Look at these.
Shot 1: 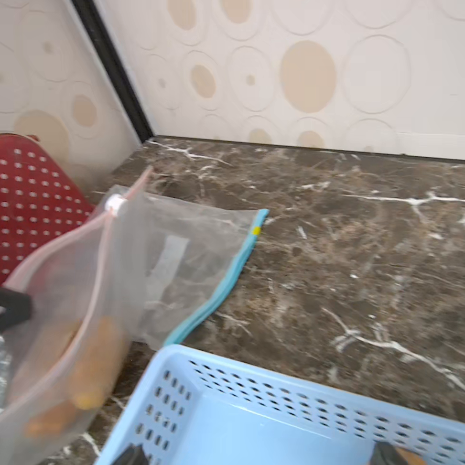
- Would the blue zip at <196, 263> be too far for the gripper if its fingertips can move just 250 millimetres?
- Yes
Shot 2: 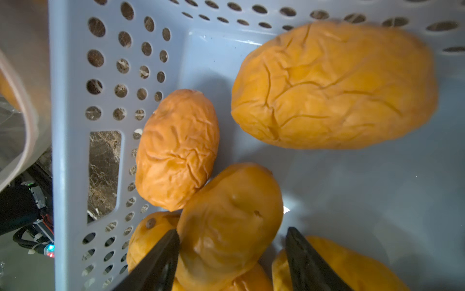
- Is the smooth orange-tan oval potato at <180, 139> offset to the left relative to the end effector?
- Yes
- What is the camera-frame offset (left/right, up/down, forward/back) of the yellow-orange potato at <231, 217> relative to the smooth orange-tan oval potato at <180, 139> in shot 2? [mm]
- Right: 32 millimetres, down: 38 millimetres and back: 17 millimetres
